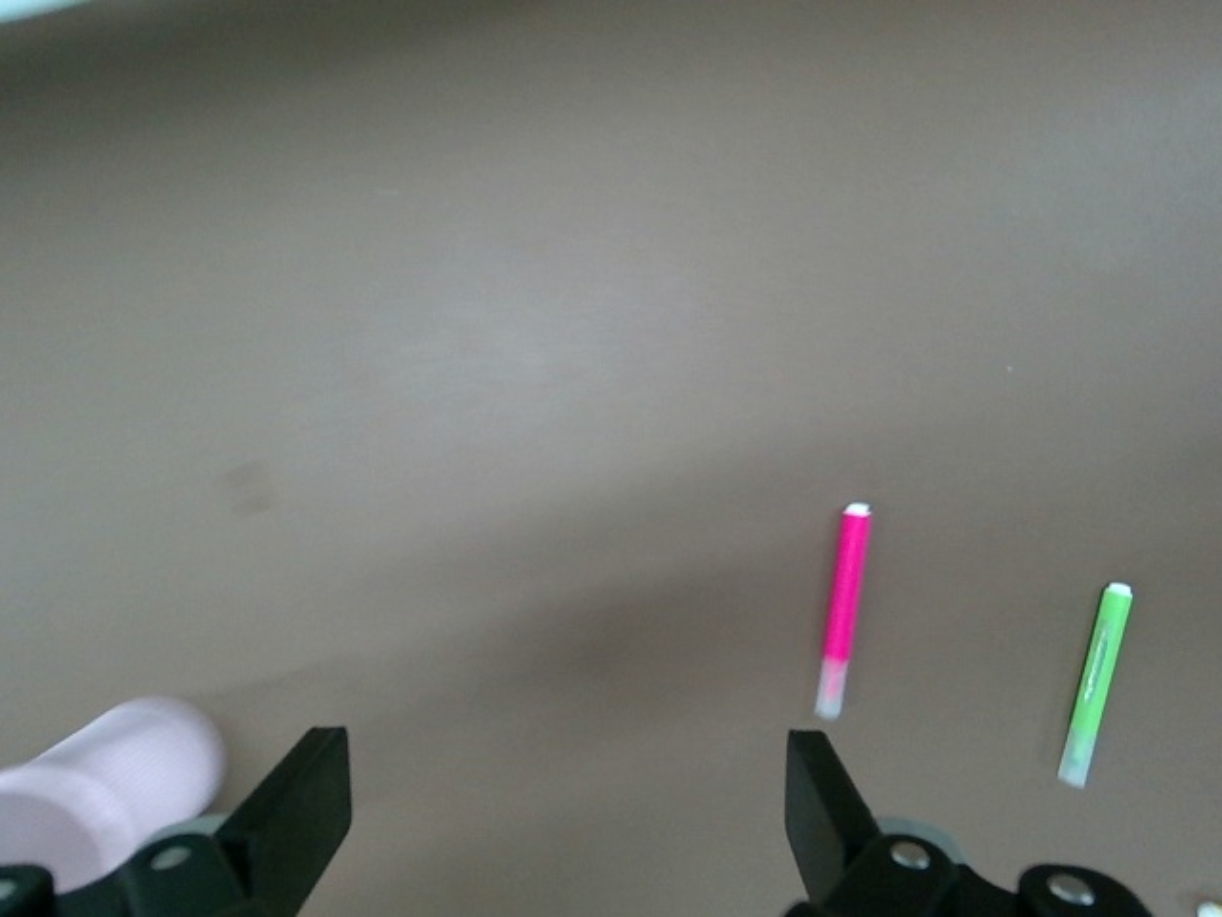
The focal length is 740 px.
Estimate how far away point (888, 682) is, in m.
0.464
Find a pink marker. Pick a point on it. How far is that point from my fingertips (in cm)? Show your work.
Where the fingertips would meet: at (570, 746), depth ≈ 16.4 cm
Pink marker: at (854, 524), depth ≈ 44.6 cm
Forward = object depth − fingertip depth = 44.6 − 16.4 = 28.2 cm
Right of the fingertips ≈ 15.4 cm
Down from the fingertips ≈ -2.8 cm
Distance = √(forward² + right² + down²) = √(28.2² + 15.4² + (-2.8)²) = 32.3 cm
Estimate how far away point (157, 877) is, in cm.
9.9
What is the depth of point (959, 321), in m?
0.449
